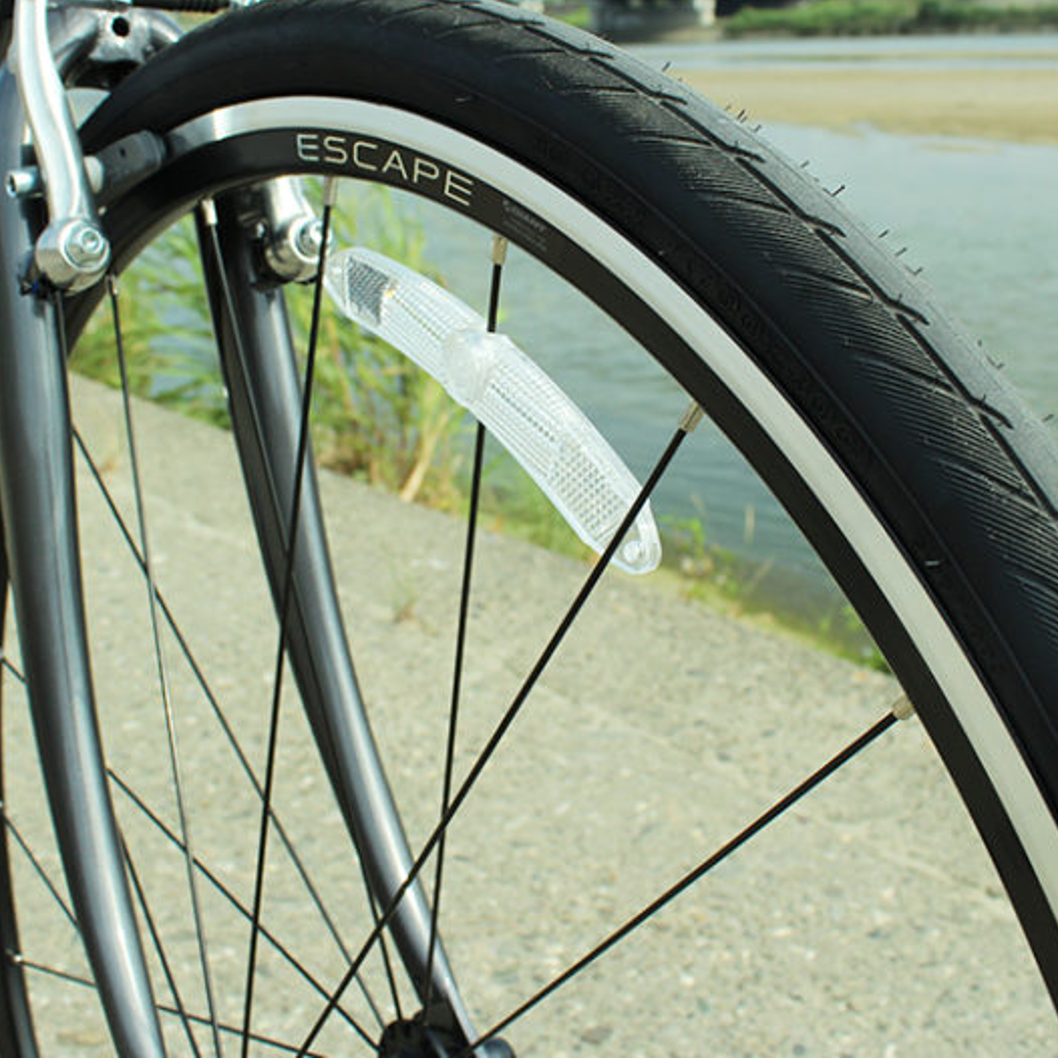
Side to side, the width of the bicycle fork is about 10 cm.
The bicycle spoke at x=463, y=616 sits 77 cm from the camera.
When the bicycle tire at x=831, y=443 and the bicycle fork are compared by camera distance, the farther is the bicycle fork.
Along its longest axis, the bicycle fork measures 37 cm.
